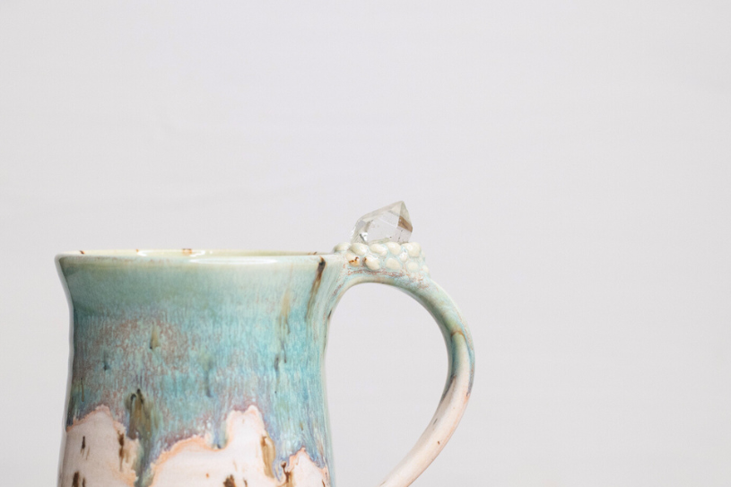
<question>How far back from the lens is the ceramic mug at column 220, row 415?</question>
<answer>about 0.535 m</answer>
<question>Let me know the depth of the ceramic beaded detail at column 386, row 256.</question>
<answer>about 0.561 m</answer>
<question>What's the camera's distance to the mug handle at column 456, row 384?</question>
<answer>about 0.573 m</answer>
<question>I want to know how far the clear quartz crystal at column 384, row 225 is from the camera.</question>
<answer>about 0.567 m</answer>
